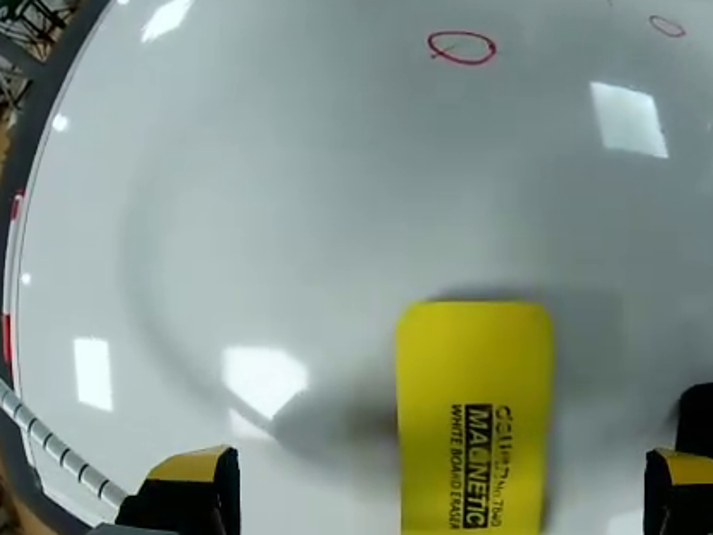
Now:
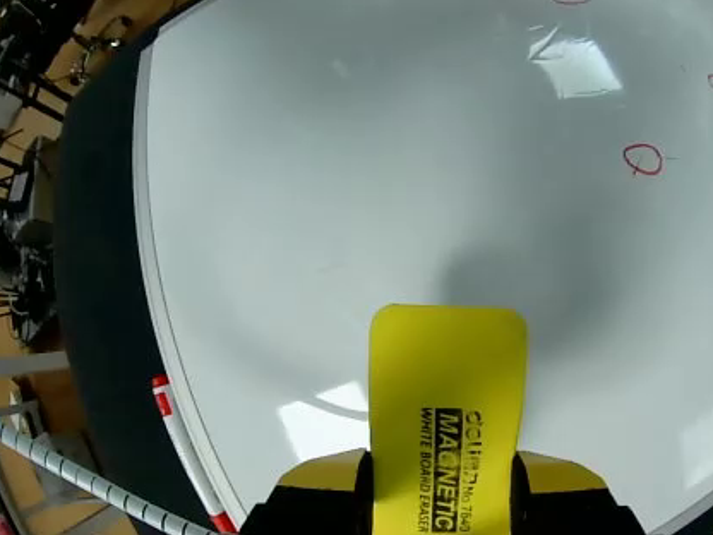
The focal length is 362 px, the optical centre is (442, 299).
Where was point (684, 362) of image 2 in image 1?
hidden
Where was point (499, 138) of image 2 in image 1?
[288, 16]
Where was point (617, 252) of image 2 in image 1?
[345, 136]
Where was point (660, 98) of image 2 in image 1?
[540, 4]
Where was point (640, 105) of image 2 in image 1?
[497, 2]
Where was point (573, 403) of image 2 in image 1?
[210, 312]
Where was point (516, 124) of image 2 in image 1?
[314, 5]
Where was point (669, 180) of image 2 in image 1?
[492, 76]
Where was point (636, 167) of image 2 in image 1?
[440, 51]
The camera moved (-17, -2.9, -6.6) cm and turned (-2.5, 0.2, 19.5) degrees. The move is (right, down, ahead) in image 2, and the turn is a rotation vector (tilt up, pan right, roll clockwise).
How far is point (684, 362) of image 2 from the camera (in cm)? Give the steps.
In image 1: hidden, so can't triangulate
Depth ≈ 20.1 cm
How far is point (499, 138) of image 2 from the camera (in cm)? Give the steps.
In image 1: (288, 16)
Lens distortion: too large to triangulate
Depth ≈ 20.2 cm
